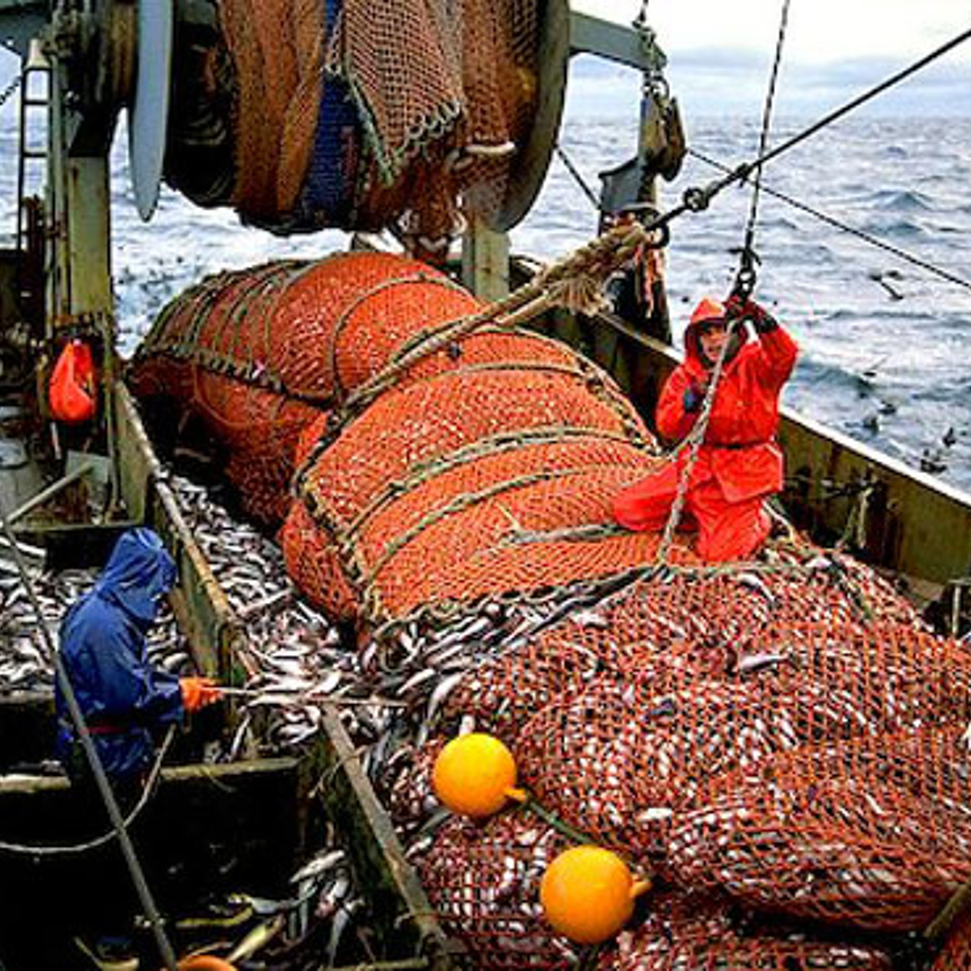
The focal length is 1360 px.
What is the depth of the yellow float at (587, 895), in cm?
391.4
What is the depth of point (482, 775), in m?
4.543
